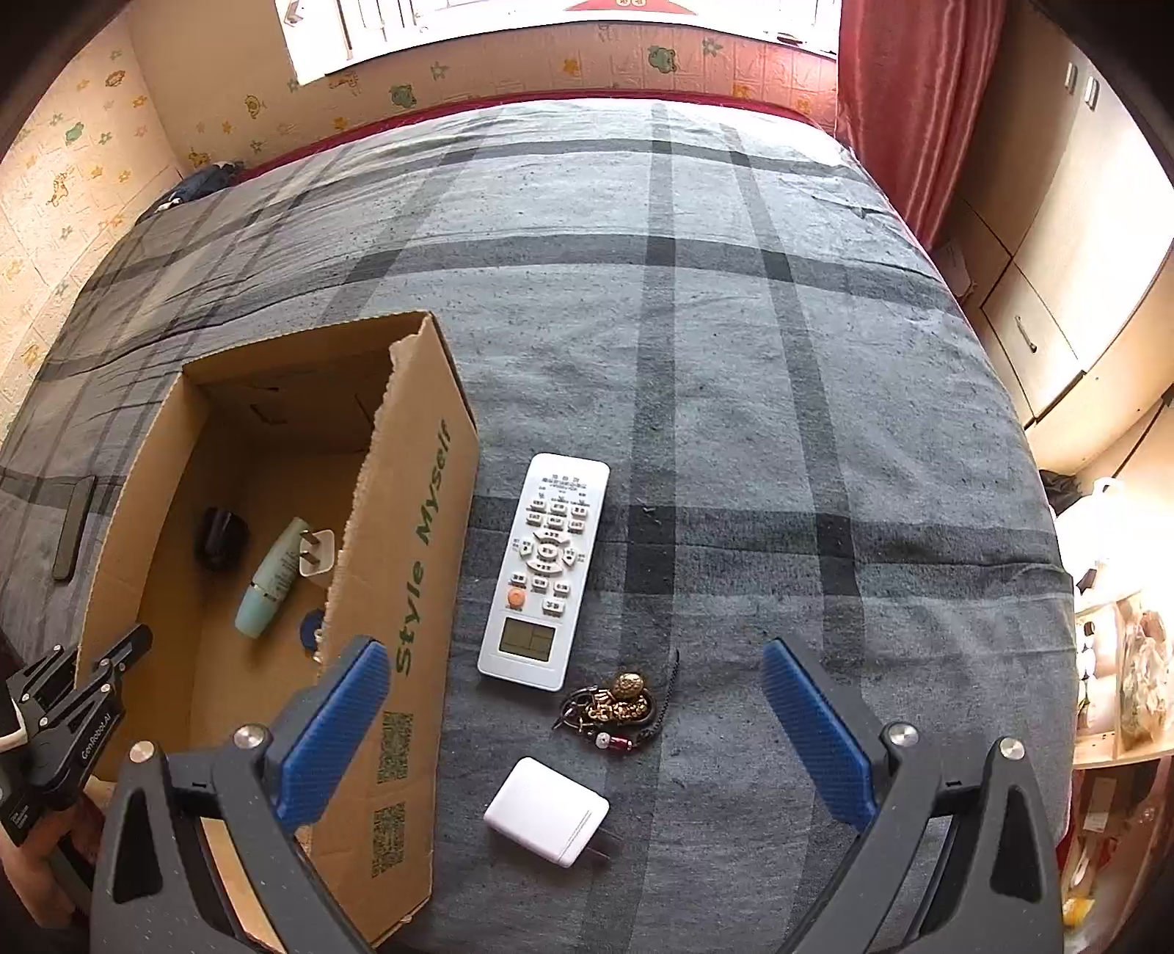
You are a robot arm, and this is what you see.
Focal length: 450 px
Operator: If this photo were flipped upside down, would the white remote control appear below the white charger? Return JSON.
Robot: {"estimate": "yes"}
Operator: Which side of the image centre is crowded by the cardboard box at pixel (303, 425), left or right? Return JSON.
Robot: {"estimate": "left"}
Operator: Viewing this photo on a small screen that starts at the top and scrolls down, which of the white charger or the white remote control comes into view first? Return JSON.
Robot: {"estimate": "the white remote control"}
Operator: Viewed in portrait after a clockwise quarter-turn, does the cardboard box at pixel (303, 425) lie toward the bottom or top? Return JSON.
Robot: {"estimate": "top"}
